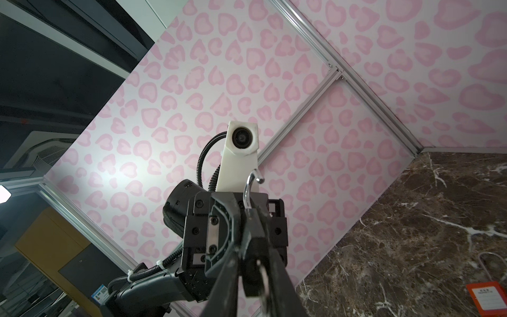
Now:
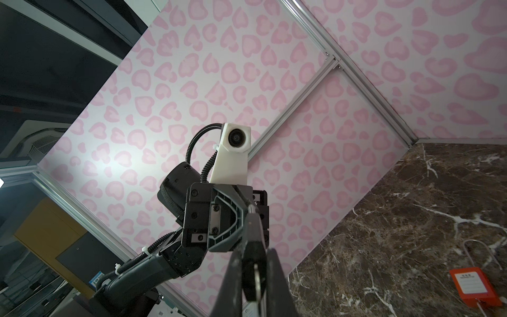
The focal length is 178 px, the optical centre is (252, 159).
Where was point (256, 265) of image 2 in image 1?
on the gripper
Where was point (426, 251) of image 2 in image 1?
[440, 264]
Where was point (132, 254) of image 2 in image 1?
[136, 266]
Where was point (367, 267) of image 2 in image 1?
[378, 280]
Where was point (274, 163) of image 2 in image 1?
[279, 172]
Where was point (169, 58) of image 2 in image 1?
[176, 71]
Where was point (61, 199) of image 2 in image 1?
[66, 210]
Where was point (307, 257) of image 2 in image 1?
[314, 269]
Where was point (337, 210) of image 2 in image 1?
[343, 220]
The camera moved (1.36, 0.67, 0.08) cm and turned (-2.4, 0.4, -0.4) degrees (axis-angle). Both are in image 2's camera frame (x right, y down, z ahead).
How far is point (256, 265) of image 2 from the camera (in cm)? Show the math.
In image 1: it moves with the camera, so can't triangulate
Depth by eye ≈ 7.8 cm
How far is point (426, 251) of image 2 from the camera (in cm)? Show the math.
In image 1: (440, 264)
Lens distortion: small, but non-square pixels can throw off triangulation
Depth by eye ≈ 37.0 cm
